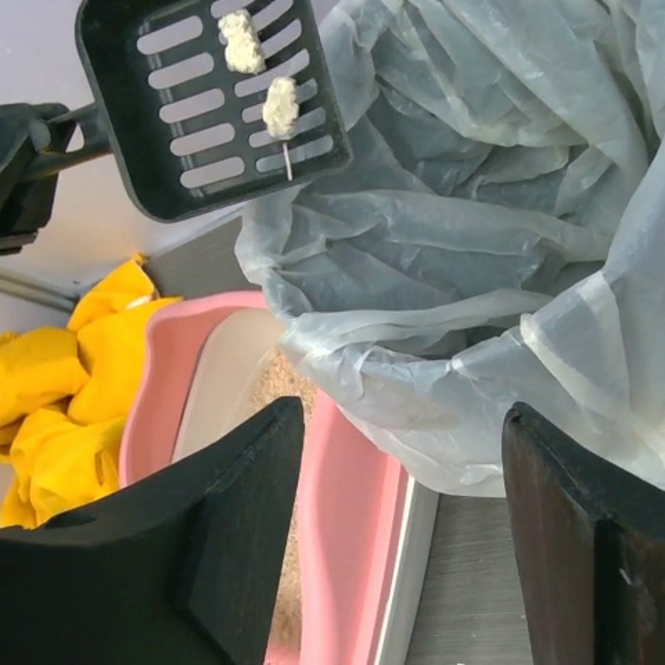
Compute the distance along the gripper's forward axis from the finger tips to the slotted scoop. About 6.9 in, forward only.
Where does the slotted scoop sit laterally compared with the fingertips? Approximately 4.1 in to the left.
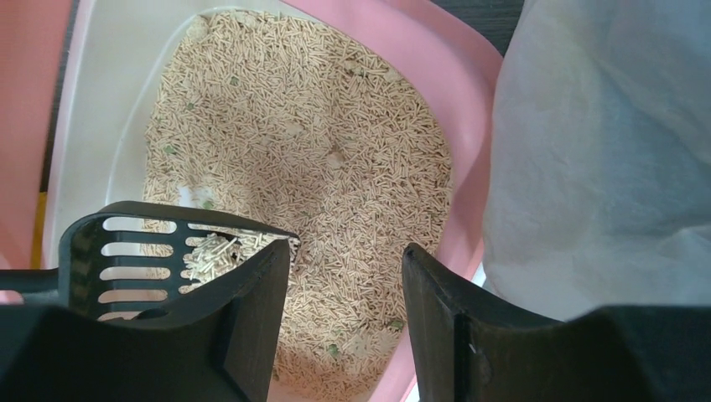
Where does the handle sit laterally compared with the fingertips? Approximately 5.8 in to the left.
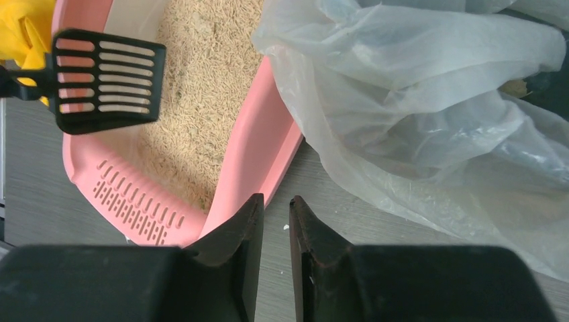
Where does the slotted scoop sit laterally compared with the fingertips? Approximately 7.2 in to the left.
